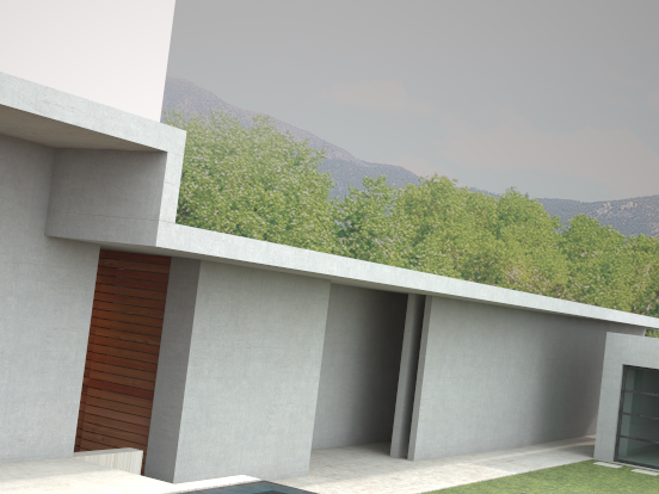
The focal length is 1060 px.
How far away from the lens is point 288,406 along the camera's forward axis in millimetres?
15199

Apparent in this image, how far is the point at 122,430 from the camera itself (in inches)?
564

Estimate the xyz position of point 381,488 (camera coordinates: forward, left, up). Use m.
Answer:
(15.60, -0.75, -3.55)

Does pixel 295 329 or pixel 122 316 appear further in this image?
pixel 295 329

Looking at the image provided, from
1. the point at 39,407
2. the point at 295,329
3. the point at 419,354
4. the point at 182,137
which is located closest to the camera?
the point at 182,137

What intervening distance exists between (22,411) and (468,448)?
1233 cm

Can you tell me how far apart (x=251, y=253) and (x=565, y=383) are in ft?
54.6

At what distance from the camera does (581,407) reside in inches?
1090

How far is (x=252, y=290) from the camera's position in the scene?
46.5 ft

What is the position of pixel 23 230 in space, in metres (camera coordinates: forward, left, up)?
(10.50, 3.10, 0.16)

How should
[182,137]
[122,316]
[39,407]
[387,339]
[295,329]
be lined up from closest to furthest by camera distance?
[182,137]
[39,407]
[122,316]
[295,329]
[387,339]

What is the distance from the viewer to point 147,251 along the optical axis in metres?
12.2

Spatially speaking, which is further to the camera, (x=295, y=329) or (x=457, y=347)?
(x=457, y=347)

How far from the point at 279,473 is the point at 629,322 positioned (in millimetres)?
12802

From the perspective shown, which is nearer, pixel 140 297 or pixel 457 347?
pixel 140 297

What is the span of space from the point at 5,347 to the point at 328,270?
13.6 ft

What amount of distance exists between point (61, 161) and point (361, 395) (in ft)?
35.4

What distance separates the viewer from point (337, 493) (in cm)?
1468

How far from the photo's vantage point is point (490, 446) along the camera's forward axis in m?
22.3

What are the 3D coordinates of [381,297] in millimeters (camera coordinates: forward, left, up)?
(20718, -1002, -992)

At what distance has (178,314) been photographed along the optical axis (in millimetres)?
13211

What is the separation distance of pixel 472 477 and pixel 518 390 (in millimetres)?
5846

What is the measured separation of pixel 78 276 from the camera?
11.2m
